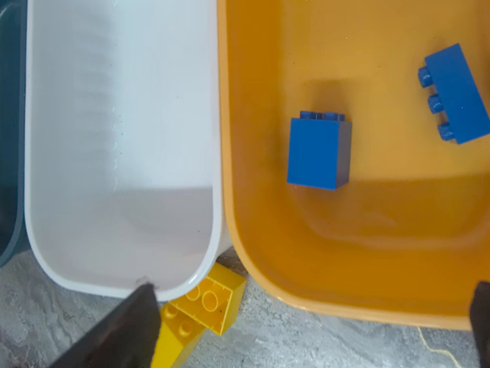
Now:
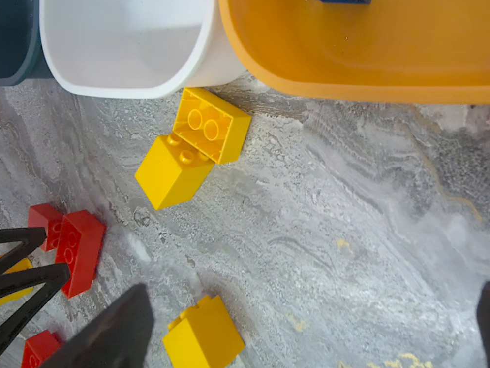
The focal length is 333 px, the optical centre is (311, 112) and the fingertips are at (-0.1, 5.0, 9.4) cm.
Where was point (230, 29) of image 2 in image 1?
[236, 238]
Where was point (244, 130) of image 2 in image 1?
[240, 292]
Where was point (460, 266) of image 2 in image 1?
out of view
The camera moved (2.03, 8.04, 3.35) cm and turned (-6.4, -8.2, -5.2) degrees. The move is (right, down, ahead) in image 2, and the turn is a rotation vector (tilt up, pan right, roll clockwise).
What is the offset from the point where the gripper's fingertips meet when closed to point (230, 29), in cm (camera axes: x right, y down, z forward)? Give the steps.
In image 1: (236, 238)
Lens distortion: small, but non-square pixels can throw off triangulation
Depth by eye ≈ 15.4 cm
Right of the camera ≈ -3.8 cm
Down from the camera ≈ -3.6 cm
From the fingertips = (right, down, depth) - fingertips = (-3.8, -3.6, 15.4) - (-0.1, 5.0, 9.4) = (-3.7, -8.6, 6.0) cm
Would closing now pinch that exact spot? no
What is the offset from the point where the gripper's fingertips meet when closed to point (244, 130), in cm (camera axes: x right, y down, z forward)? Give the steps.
In image 1: (240, 292)
Lens distortion: small, but non-square pixels can throw off triangulation
Depth by eye ≈ 22.6 cm
Right of the camera = (x - centre x) × depth / focal length = (244 - 311) × 22.6 / 333 = -4.5 cm
Down from the camera = (y - centre y) × depth / focal length = (130 - 112) × 22.6 / 333 = 1.2 cm
From the fingertips = (right, down, depth) - fingertips = (-4.5, 1.2, 22.6) - (-0.1, 5.0, 9.4) = (-4.4, -3.8, 13.2) cm
Would closing now pinch that exact spot? no
